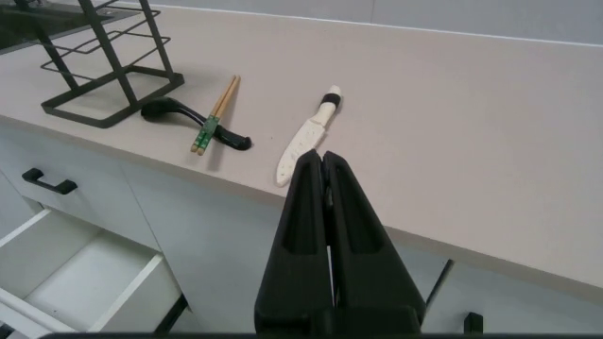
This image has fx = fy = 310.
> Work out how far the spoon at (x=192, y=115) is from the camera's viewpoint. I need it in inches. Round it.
approximately 14 inches
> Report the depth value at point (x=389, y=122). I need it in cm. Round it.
approximately 35 centimeters
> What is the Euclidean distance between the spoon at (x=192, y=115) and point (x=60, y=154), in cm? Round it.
approximately 23 centimeters
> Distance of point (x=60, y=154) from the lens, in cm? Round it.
approximately 43 centimeters
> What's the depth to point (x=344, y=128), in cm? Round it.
approximately 35 centimeters
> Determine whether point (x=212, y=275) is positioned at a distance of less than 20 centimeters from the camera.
no
